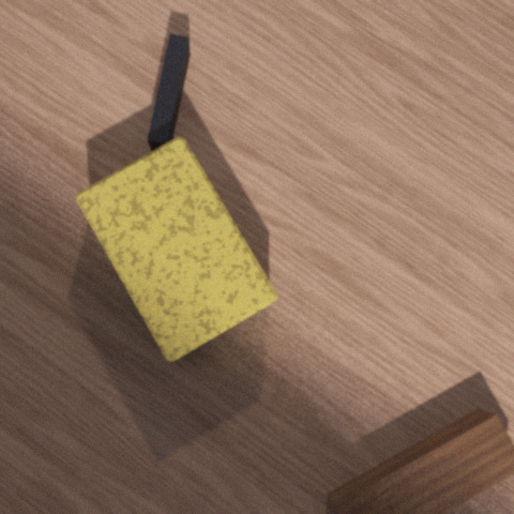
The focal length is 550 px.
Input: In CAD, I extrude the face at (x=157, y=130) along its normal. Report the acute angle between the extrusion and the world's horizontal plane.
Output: 90°
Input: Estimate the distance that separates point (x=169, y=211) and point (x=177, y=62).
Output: 3.6 in
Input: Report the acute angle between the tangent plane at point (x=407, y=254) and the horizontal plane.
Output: 0°
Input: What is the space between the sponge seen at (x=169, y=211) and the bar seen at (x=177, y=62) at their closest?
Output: 0.2 in
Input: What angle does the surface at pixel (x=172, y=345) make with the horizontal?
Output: 0°
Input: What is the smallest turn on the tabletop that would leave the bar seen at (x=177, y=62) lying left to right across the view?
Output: 80°
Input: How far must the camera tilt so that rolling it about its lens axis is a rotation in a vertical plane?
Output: 82°
